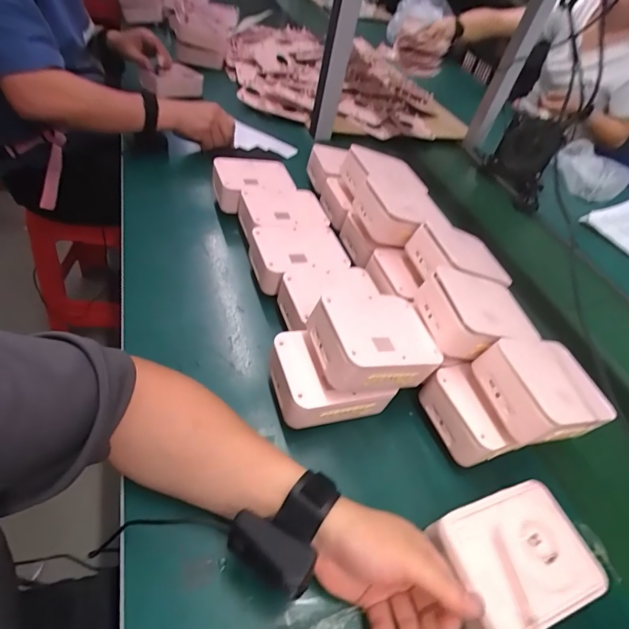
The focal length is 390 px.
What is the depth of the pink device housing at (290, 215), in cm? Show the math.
Edge pixels: (238, 219), (318, 201)
Physical span ≈ 13.1 cm
Apparent span = √((318 − 238)² + (219 − 201)²) = 82 px
Distance from the camera = focal length × physical span ÷ apparent span = 390 × 13.1 ÷ 82 = 62.3 cm
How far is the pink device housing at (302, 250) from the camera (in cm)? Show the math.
Edge pixels: (250, 260), (349, 261)
Physical span ≈ 14.7 cm
Apparent span = √((349 − 250)² + (261 − 260)²) = 99 px
Distance from the camera = focal length × physical span ÷ apparent span = 390 × 14.7 ÷ 99 = 57.9 cm
